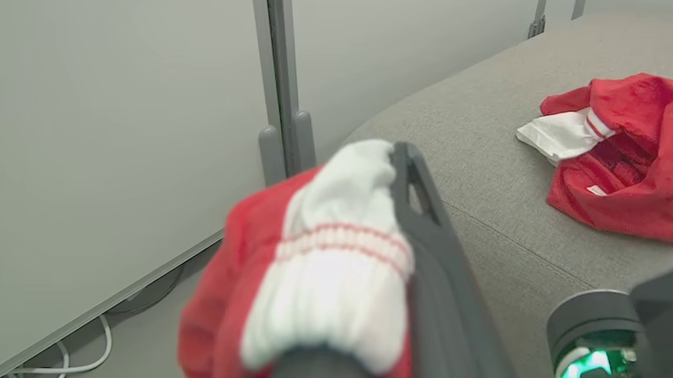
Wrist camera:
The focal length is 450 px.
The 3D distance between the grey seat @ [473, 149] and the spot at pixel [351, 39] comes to 17.9 in.
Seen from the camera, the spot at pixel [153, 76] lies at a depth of 25.3 in.
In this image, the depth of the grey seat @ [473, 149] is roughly 20.6 in.
